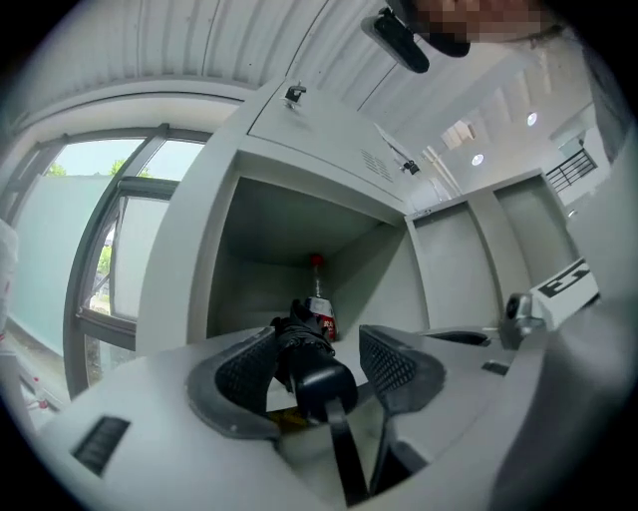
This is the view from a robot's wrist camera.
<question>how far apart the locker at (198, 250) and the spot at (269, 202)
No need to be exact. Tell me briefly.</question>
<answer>distance from the locker at (198, 250) to the spot at (269, 202) is roughly 0.17 meters</answer>
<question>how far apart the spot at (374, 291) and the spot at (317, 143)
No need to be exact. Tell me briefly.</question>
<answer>distance from the spot at (374, 291) to the spot at (317, 143) is roughly 0.27 meters</answer>
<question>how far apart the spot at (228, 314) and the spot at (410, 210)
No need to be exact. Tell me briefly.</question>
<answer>distance from the spot at (228, 314) to the spot at (410, 210) is roughly 0.50 meters</answer>
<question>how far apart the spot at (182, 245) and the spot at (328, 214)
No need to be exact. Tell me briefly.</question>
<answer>distance from the spot at (182, 245) to the spot at (328, 214) is roughly 0.22 meters</answer>
